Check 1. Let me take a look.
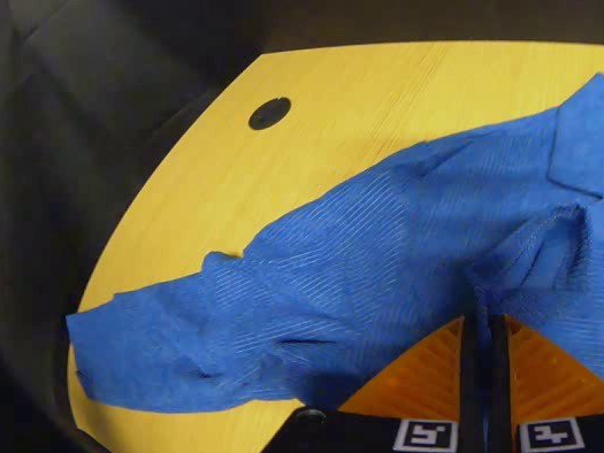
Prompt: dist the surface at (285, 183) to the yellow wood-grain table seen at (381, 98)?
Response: 5.2 inches.

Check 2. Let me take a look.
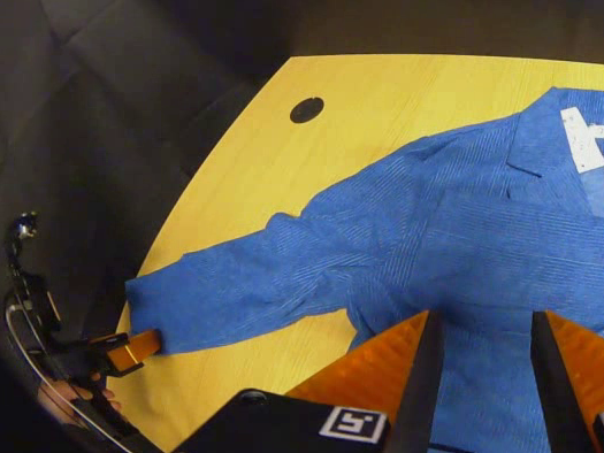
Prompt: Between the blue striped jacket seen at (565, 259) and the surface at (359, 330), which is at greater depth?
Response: The surface at (359, 330).

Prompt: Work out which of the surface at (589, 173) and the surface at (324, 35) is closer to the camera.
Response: The surface at (589, 173).

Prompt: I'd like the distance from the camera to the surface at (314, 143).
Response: 19.0 inches.

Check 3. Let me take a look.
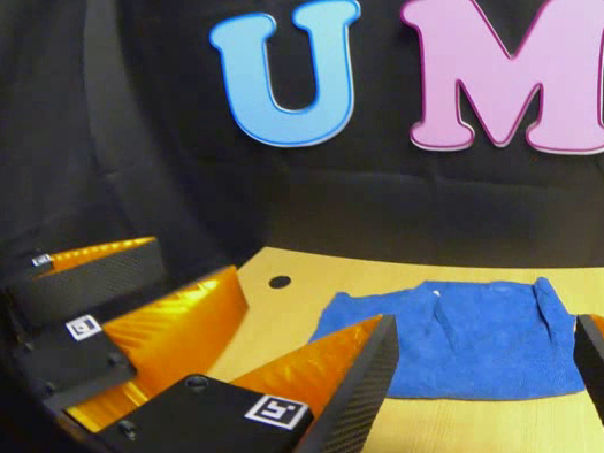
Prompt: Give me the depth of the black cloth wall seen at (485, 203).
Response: 25.4 inches.

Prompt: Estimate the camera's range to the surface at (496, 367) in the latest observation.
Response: 20.1 inches.

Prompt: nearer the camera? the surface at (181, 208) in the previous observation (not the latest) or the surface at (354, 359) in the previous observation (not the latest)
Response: The surface at (354, 359) in the previous observation (not the latest).

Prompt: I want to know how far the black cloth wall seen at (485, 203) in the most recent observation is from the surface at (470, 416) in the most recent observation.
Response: 17.8 inches.

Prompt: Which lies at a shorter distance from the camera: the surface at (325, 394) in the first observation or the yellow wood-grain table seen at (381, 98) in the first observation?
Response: The surface at (325, 394) in the first observation.

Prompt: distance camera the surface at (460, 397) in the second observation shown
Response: 9.3 inches.

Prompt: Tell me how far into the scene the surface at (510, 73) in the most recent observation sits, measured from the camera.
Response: 18.8 inches.

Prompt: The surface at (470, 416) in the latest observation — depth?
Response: 17.3 inches.

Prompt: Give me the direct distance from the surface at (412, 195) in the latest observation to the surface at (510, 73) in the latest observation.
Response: 13.1 inches.

